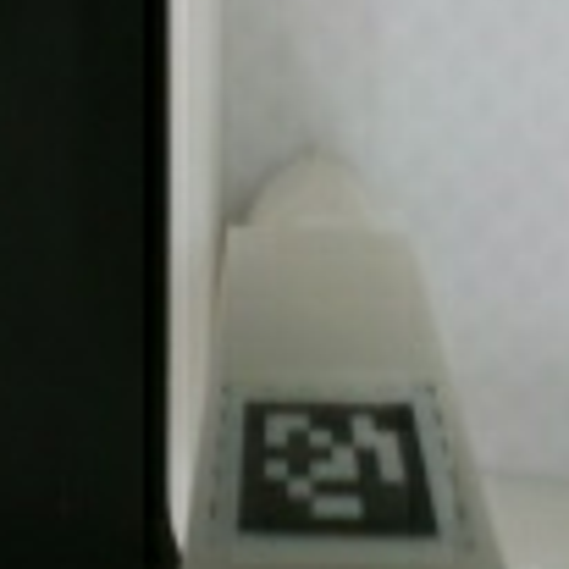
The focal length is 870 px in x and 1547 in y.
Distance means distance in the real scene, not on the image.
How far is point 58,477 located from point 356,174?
0.074 metres

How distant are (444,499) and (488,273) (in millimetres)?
89

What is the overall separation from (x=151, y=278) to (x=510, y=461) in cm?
7.9

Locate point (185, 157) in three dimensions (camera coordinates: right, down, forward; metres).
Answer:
(-0.017, -0.012, 0.149)

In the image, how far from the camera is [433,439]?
10.3cm

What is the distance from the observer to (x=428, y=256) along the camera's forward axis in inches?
7.02

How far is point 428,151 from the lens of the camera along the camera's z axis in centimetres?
17.5

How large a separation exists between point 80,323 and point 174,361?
35 mm

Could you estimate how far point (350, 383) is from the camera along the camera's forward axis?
0.112 meters

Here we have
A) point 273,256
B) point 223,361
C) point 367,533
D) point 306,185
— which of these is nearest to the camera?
point 367,533

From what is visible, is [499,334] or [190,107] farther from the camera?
[499,334]

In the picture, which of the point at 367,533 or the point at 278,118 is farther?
the point at 278,118

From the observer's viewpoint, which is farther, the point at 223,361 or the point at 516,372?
the point at 516,372

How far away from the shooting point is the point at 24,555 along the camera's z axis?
0.190m

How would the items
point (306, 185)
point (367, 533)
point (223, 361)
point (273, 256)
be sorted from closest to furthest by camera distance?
1. point (367, 533)
2. point (223, 361)
3. point (273, 256)
4. point (306, 185)

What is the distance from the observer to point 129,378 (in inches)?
7.21

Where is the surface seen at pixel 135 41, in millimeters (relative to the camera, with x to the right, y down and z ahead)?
(-29, -27, 172)

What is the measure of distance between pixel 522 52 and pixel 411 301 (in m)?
0.057

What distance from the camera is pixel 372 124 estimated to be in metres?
0.174

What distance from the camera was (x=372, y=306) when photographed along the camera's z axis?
0.127 m

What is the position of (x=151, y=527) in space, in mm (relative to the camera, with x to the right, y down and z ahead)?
(-29, 30, 189)

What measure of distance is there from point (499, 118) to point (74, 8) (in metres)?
0.084

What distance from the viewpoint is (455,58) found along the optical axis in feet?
0.564
